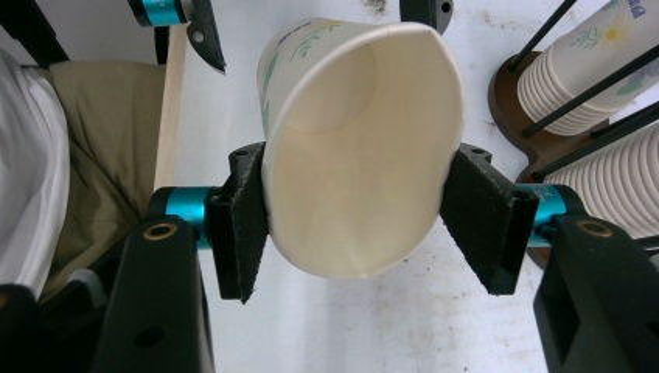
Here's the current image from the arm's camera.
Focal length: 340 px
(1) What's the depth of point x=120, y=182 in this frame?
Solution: roughly 0.350 m
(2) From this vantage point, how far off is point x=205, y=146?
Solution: roughly 0.254 m
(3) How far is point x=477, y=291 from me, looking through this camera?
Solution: roughly 0.243 m
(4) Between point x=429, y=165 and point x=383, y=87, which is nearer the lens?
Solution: point x=429, y=165
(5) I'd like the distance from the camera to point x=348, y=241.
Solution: roughly 0.111 m
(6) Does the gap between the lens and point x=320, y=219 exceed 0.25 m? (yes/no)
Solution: no
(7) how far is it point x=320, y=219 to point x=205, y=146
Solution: roughly 0.172 m
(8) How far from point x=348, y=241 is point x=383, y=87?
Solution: roughly 0.061 m
